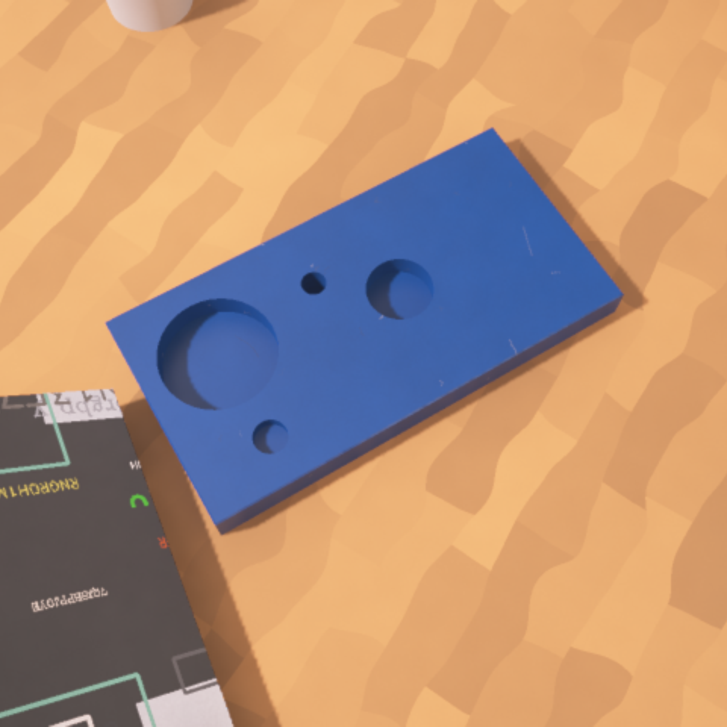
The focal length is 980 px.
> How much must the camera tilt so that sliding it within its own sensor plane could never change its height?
23 deg
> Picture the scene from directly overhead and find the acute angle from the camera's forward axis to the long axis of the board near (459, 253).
61 deg
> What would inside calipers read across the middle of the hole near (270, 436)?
1 cm
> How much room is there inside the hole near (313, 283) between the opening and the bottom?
1 cm
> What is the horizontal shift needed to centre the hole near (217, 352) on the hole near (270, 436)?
3 cm
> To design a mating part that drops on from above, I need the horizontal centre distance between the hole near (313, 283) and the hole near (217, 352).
4 cm
